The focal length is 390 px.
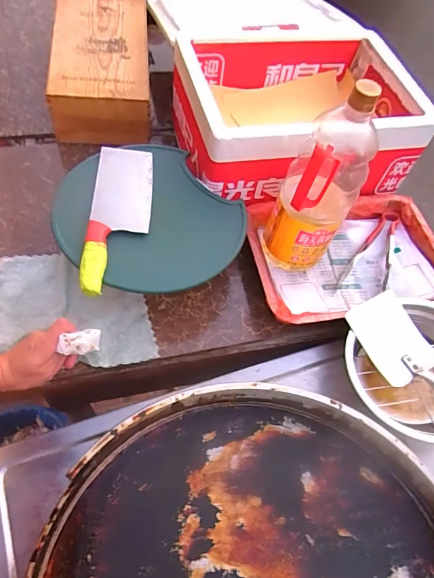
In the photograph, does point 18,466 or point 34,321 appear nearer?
point 18,466

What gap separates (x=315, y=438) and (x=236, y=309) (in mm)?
249

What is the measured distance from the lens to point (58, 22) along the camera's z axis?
0.89 meters

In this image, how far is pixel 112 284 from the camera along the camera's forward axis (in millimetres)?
566

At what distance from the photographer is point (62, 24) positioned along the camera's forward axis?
0.89 m

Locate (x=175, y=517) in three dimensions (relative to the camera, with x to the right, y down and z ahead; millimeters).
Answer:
(-55, 298, 461)

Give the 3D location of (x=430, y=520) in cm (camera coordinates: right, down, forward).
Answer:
(27.6, 30.3, 47.1)

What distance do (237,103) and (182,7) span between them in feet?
1.19

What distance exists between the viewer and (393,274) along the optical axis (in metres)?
0.74

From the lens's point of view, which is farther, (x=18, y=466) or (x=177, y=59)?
(x=177, y=59)

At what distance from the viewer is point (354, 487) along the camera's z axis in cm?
49.3

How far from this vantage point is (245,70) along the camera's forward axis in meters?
0.87

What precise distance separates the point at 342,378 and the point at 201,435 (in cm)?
26.0

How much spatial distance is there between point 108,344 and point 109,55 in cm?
59.8

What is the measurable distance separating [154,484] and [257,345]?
0.28 m

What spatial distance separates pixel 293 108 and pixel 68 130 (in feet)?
1.57

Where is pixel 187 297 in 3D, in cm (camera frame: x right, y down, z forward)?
(-5.2, 2.1, 67.2)

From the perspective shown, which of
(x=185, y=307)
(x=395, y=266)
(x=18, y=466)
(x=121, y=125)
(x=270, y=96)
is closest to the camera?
(x=18, y=466)

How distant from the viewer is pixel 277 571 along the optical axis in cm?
43.4

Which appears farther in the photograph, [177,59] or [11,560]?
[177,59]

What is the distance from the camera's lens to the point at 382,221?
0.82 meters

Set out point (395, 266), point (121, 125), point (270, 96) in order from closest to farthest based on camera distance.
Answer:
1. point (395, 266)
2. point (121, 125)
3. point (270, 96)

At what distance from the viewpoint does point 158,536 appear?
447mm
